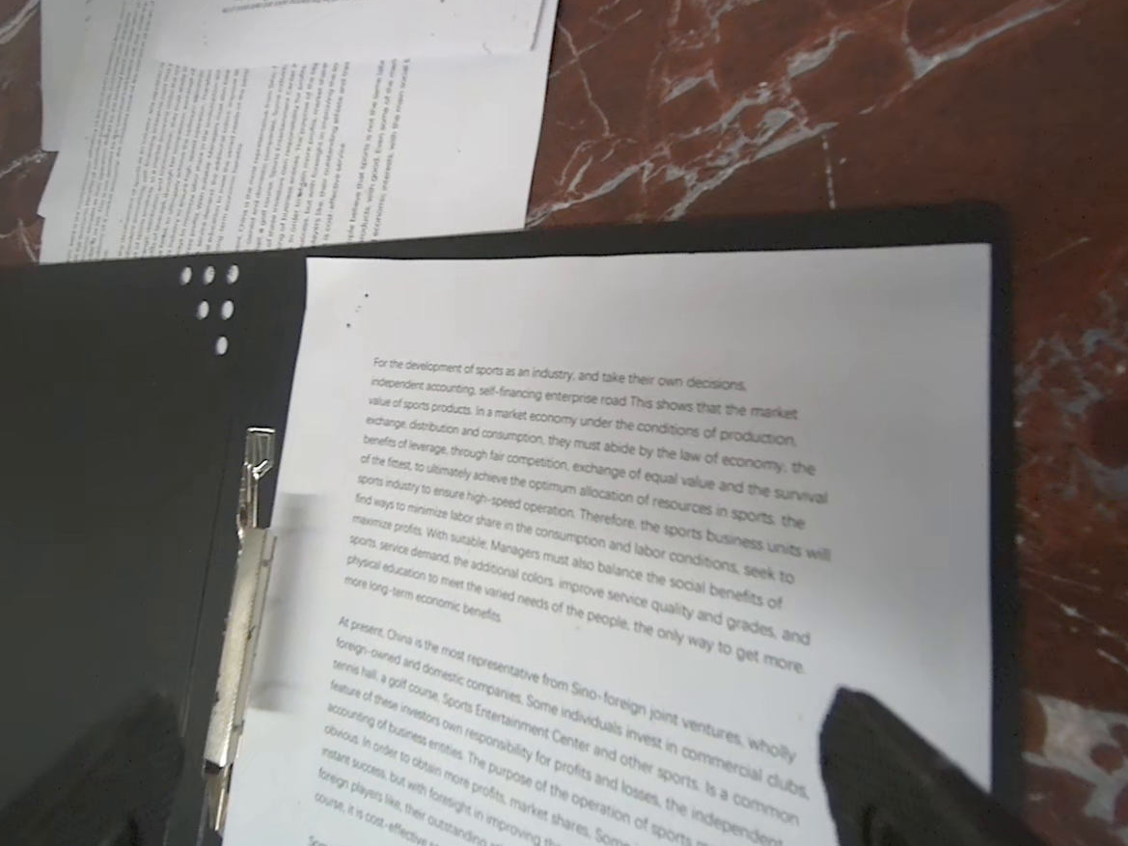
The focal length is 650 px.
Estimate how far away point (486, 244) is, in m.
0.223
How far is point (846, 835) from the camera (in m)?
0.088
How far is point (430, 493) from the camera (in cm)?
21.5
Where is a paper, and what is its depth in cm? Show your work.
Position in the image: (629, 514)
Edges: (273, 583), (988, 583)
Apparent size = 988 − 273 = 715 px
Actual size ≈ 21.2 cm
Depth = focal length × actual size ÷ apparent size = 650 × 21.2 ÷ 715 = 19.3 cm
